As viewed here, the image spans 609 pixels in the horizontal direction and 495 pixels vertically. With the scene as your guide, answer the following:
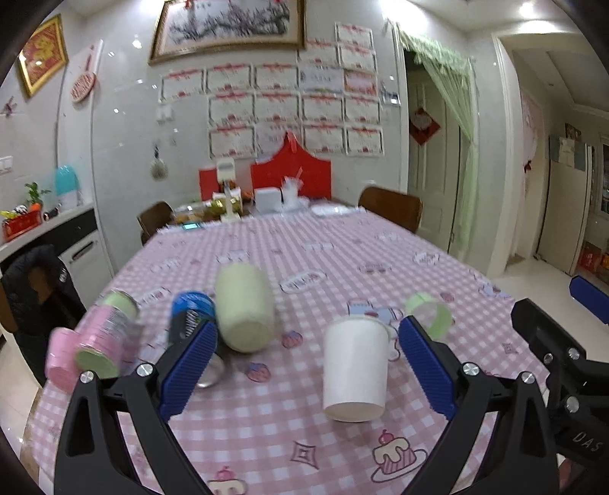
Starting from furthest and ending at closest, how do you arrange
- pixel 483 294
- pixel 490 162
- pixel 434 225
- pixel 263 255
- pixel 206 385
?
1. pixel 434 225
2. pixel 490 162
3. pixel 263 255
4. pixel 483 294
5. pixel 206 385

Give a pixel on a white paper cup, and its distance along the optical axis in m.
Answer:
[356,371], 0.172 m

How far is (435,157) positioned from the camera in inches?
75.09

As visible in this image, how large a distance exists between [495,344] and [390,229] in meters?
0.51

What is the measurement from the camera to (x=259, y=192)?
0.95 meters

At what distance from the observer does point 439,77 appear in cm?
121.5

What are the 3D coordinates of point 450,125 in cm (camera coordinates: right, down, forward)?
(134.3, -121.0, 165.3)

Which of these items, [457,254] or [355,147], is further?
[457,254]

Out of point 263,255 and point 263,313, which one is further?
point 263,255

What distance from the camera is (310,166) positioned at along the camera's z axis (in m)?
1.13

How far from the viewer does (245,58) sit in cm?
97.1

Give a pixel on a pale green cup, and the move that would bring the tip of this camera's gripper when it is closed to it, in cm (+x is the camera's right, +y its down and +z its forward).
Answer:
(246, 306), offset (-6.7, 2.3, 11.7)

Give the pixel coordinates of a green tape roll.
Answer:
(430,314)

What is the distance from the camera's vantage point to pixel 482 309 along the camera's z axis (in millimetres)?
308

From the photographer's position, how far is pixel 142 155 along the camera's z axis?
1028 millimetres

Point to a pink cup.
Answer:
(61, 359)

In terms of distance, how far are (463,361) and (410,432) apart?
0.12m

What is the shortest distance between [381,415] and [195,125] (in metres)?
1.42

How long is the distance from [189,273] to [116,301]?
0.21 meters

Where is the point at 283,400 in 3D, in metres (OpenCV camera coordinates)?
(-0.024, 0.146, 0.202)

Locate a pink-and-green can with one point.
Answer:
(108,338)

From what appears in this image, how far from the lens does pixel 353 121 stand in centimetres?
127.7

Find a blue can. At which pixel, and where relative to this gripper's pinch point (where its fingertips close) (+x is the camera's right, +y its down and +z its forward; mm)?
[190,315], offset (-127, 32, 97)
